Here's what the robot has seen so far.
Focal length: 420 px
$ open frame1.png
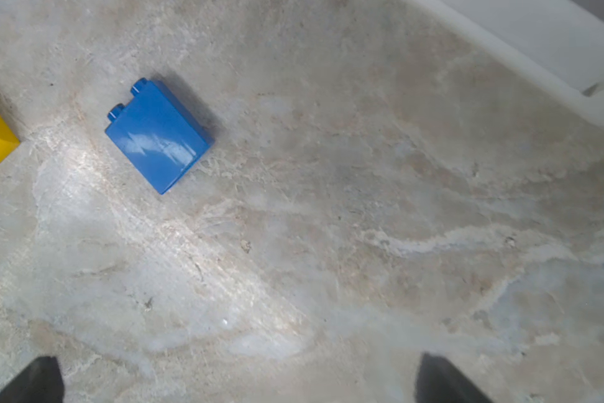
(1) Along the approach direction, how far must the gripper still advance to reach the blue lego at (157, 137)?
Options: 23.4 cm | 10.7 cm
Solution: 10.7 cm
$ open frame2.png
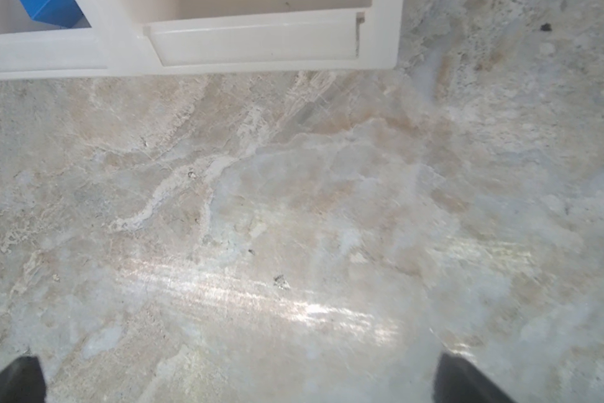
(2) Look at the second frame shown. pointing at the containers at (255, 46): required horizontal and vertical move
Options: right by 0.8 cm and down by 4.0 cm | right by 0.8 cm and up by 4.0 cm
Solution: right by 0.8 cm and up by 4.0 cm
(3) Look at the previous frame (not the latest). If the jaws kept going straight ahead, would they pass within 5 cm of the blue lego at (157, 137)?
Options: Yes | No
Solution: Yes
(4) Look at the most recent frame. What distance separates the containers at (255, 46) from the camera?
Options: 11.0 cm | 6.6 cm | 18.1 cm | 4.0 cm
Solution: 18.1 cm
